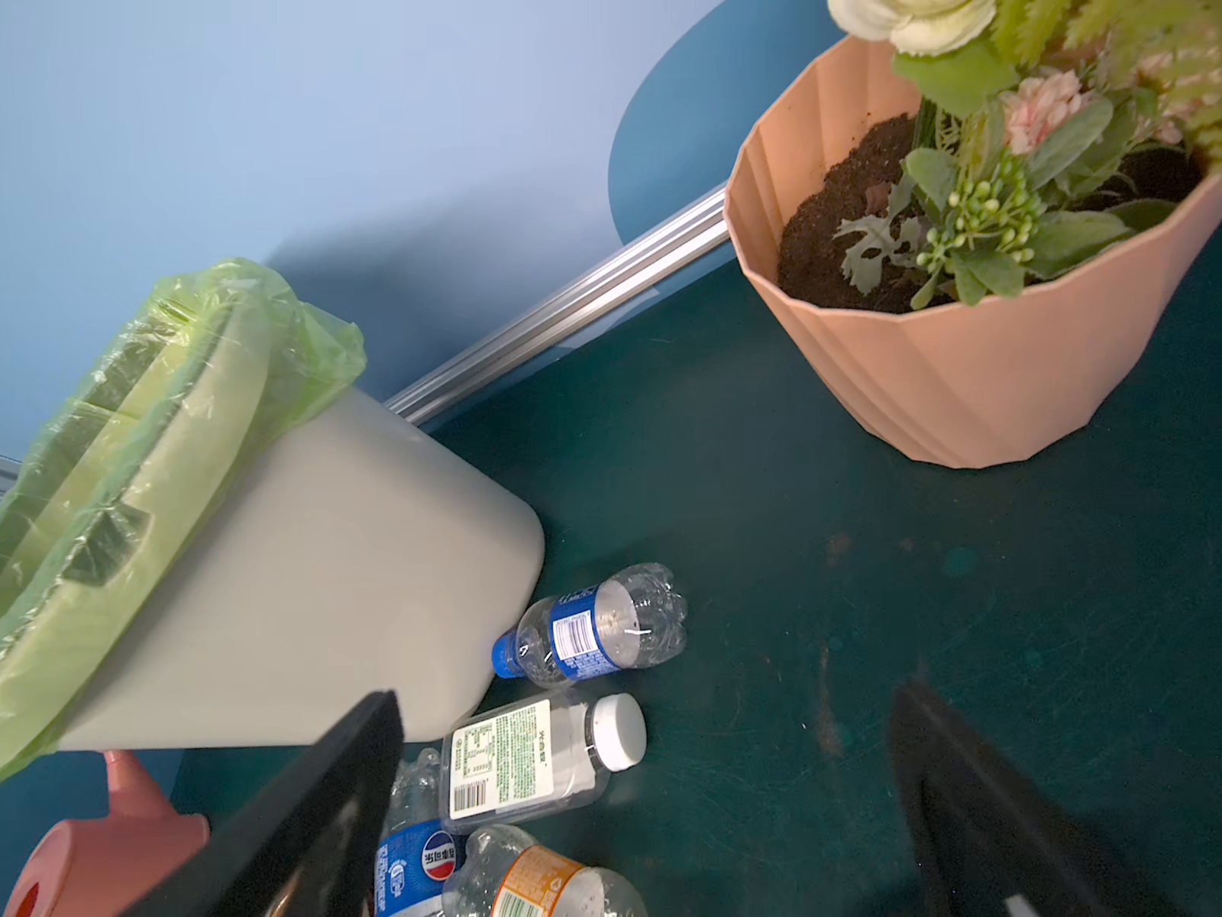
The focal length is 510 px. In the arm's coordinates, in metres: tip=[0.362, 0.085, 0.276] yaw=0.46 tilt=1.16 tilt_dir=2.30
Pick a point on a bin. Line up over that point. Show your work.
Bin: at (302, 571)
Spot straight below the gripper: (877, 774)
Gap right in the image ≈ -0.250 m
Gap up in the image ≈ 0.092 m
Image right, in the arm's axes = (cos(yaw), sin(yaw)) = (cos(0.46), sin(0.46)) = (0.896, 0.444)
Image up, in the arm's axes = (-sin(yaw), cos(yaw)) = (-0.444, 0.896)
Move = gap right × image right + gap up × image up = -0.250 × (0.896, 0.444) + 0.092 × (-0.444, 0.896) = (-0.265, -0.029) m
Target = tip + move = (0.362, 0.085) + (-0.265, -0.029) = (0.097, 0.056) m
Distance to move = √((-0.265)² + (-0.029)²) = 0.267 m
Lined up already (within 0.02 m)? 0.267 ≥ 0.02, so no
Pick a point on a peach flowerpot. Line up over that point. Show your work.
Peach flowerpot: at (961, 373)
Spot straight below the gripper: (877, 774)
Gap right in the image ≈ 0.091 m
Gap up in the image ≈ 0.123 m
Image right, in the arm's axes = (cos(yaw), sin(yaw)) = (cos(0.46), sin(0.46)) = (0.896, 0.444)
Image up, in the arm's axes = (-sin(yaw), cos(yaw)) = (-0.444, 0.896)
Move = gap right × image right + gap up × image up = 0.091 × (0.896, 0.444) + 0.123 × (-0.444, 0.896) = (0.027, 0.151) m
Target = tip + move = (0.362, 0.085) + (0.027, 0.151) = (0.389, 0.236) m
Distance to move = √(0.027² + 0.151²) = 0.153 m
Lined up already (within 0.02 m)? 0.153 ≥ 0.02, so no
